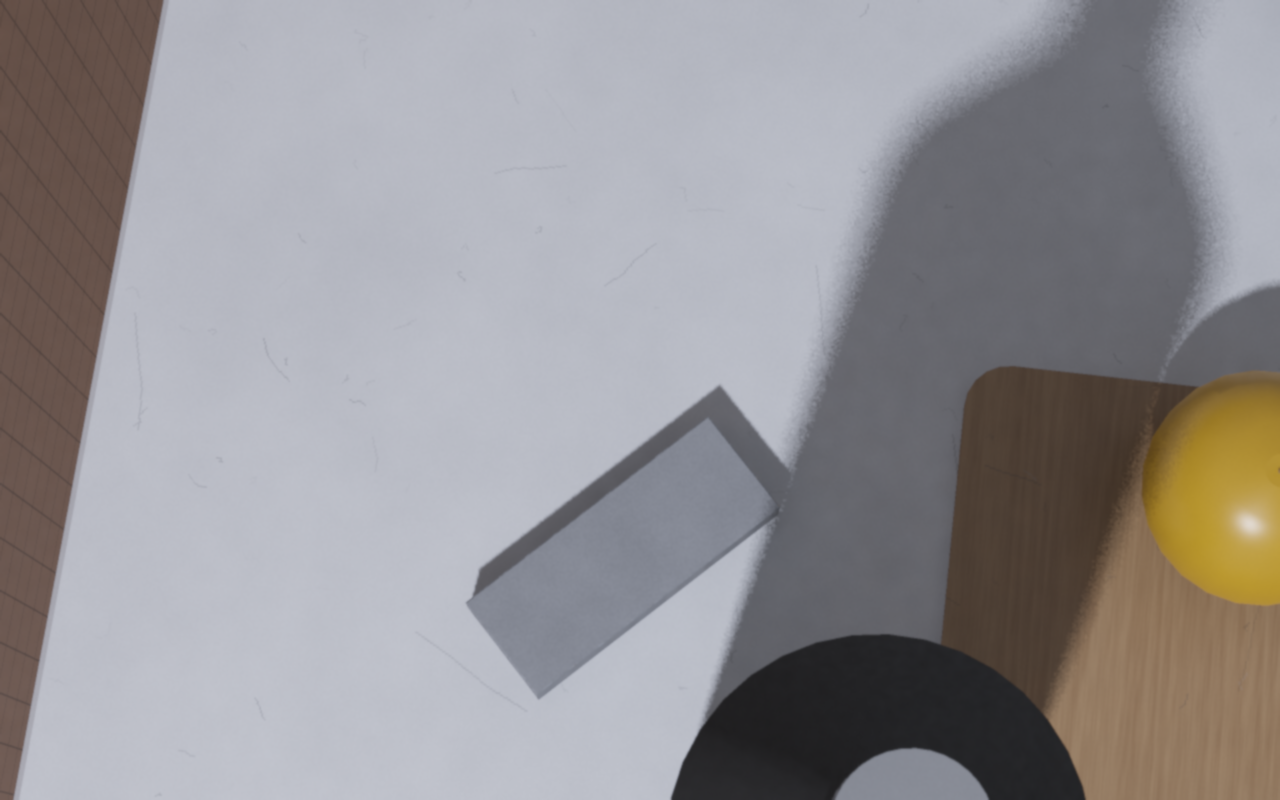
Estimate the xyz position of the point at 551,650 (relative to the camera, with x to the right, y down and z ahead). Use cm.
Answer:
(-2.5, 7.0, 84.0)

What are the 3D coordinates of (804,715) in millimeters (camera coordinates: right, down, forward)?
(33, 63, 593)

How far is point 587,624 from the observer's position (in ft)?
2.759

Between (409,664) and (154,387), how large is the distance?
11.0 centimetres

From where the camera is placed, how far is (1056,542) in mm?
860

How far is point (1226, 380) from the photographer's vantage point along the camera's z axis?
0.826 metres

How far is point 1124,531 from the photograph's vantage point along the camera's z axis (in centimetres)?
86.1

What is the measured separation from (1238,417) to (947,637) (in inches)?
4.23

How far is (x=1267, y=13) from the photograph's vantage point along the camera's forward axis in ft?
2.921

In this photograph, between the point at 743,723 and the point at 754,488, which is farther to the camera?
the point at 754,488

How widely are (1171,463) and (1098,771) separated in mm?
95

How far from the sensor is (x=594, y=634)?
84.0cm

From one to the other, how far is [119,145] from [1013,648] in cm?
40.9

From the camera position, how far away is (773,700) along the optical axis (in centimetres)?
60.6

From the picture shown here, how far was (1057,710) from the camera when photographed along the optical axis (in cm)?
85.2

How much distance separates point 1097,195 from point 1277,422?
10.5 cm

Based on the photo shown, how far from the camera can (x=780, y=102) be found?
88.6 centimetres

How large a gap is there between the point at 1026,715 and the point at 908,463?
0.846 ft

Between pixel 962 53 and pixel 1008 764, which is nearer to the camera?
pixel 1008 764

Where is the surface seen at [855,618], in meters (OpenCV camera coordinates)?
(0.062, 0.063, 0.858)
